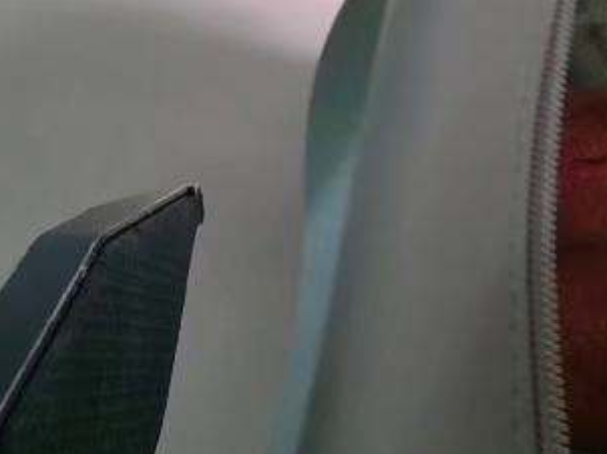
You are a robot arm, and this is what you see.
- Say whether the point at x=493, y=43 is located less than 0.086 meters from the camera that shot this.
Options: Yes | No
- No
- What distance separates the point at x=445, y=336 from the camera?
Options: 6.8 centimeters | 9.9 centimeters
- 9.9 centimeters
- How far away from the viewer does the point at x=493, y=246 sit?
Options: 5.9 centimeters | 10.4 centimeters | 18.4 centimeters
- 10.4 centimeters
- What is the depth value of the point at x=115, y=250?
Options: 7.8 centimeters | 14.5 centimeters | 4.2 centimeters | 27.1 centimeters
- 7.8 centimeters
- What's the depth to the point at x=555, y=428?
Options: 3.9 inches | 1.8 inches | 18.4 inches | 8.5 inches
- 3.9 inches
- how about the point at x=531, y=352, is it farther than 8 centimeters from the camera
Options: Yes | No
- Yes
